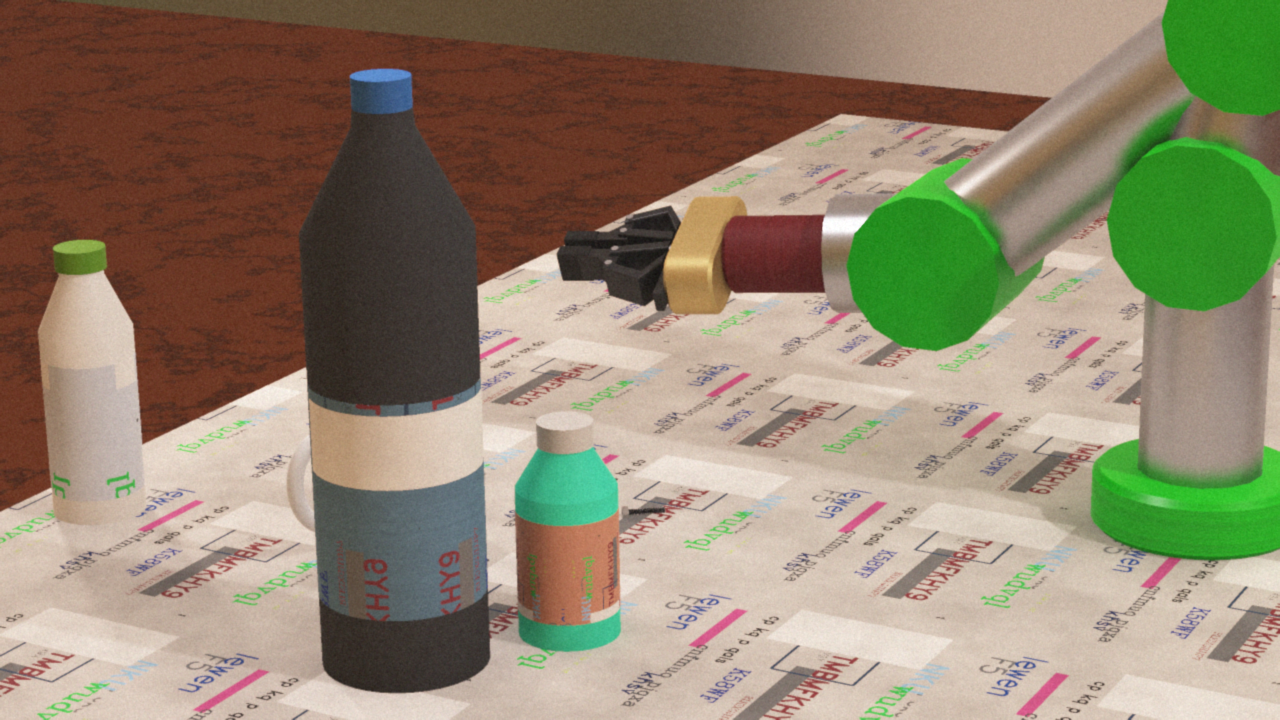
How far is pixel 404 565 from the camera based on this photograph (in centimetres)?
138.6

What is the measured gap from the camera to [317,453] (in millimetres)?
1391

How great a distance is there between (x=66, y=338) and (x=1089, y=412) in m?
0.661

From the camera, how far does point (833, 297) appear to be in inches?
65.47

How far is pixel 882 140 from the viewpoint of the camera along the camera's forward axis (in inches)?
100.18

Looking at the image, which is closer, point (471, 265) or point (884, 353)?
point (471, 265)

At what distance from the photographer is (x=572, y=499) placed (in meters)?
1.429

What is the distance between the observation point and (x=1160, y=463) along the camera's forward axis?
1.581m

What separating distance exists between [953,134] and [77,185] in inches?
127.65

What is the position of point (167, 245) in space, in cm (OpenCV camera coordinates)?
(-86.3, -20.9, 504.3)

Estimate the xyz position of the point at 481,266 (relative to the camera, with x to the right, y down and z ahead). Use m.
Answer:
(-0.280, -0.165, 4.878)

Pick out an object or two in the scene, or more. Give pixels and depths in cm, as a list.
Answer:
- bottle [567, 540]: 143.5 cm

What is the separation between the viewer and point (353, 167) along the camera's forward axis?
1.347 metres

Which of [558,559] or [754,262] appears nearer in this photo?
[558,559]

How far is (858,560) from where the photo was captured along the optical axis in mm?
1569

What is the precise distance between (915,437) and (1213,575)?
27.7cm

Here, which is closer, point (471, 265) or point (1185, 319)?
point (471, 265)

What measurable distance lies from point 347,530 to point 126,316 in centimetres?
30.9
